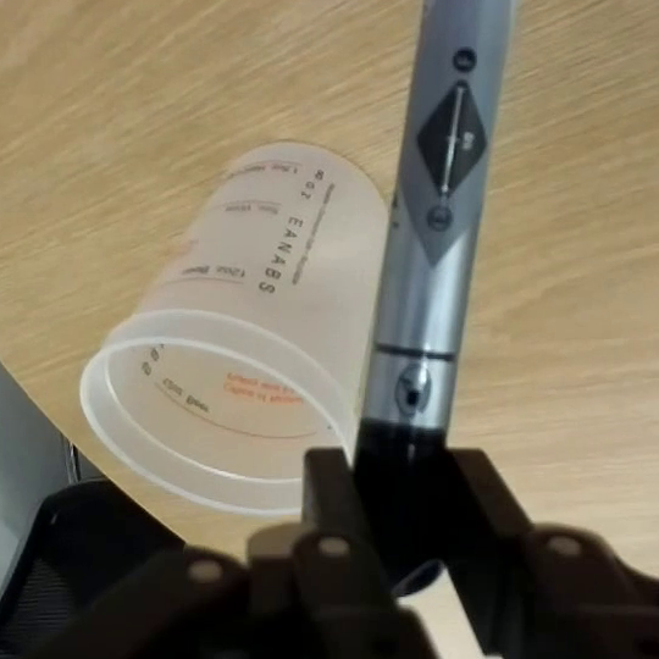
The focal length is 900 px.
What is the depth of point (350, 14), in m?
0.283
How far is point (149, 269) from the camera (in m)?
0.406
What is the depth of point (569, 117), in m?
0.289
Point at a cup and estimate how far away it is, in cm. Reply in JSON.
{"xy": [220, 378], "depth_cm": 33.8}
